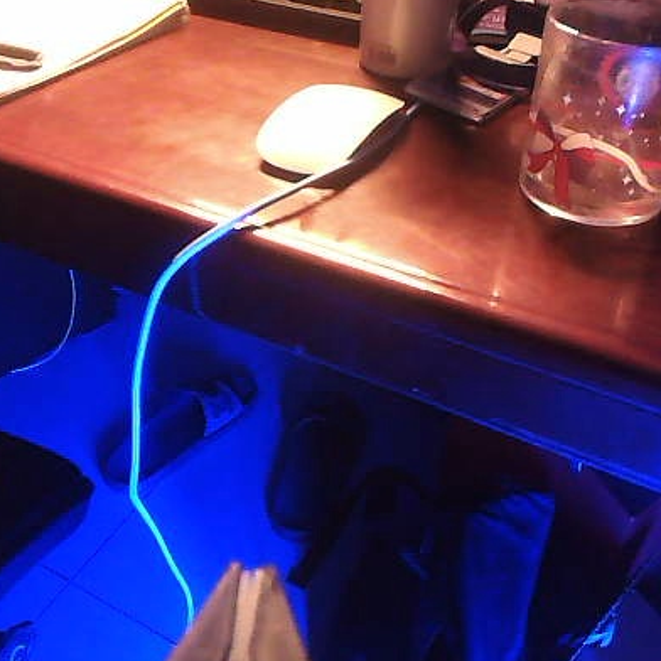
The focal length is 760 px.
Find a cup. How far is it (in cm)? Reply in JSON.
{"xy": [624, 71], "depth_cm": 34.1}
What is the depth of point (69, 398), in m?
1.368
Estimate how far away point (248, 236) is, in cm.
36.9
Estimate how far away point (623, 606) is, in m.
0.809
